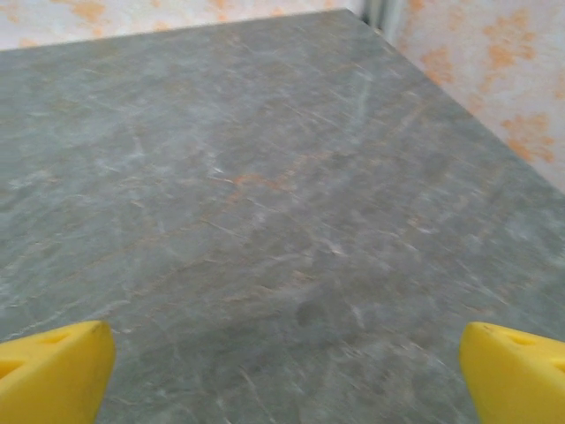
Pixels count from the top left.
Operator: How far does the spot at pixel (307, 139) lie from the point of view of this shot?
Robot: 11in
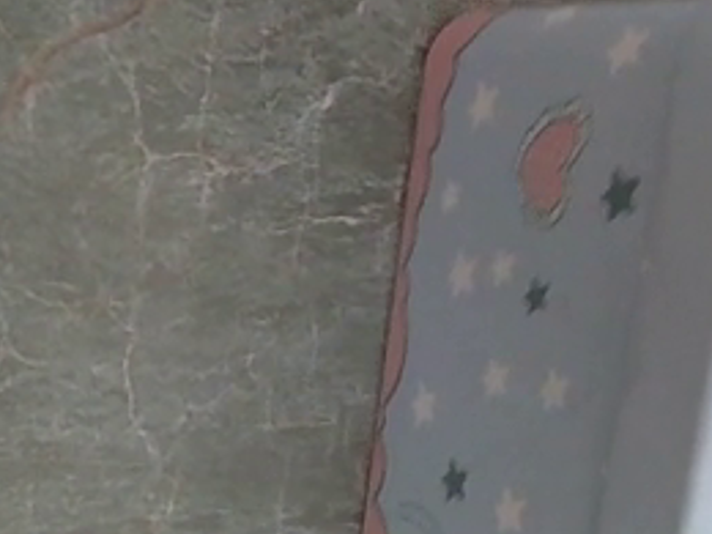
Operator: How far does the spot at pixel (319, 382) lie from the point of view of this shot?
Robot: 7in
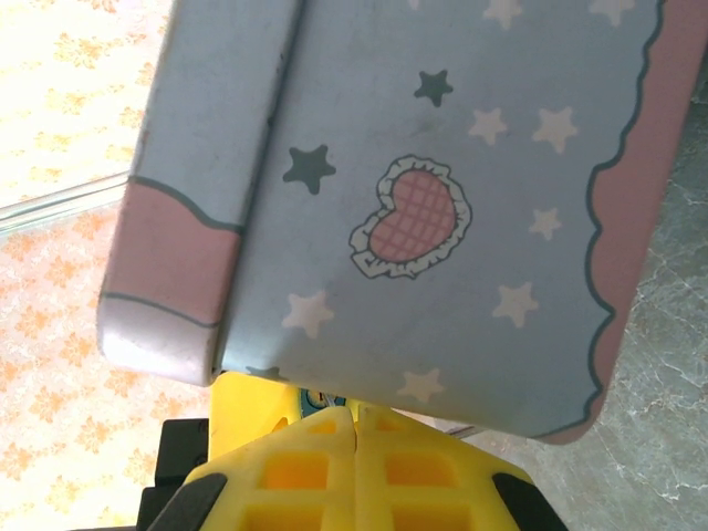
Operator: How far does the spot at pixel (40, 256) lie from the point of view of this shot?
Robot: 30in
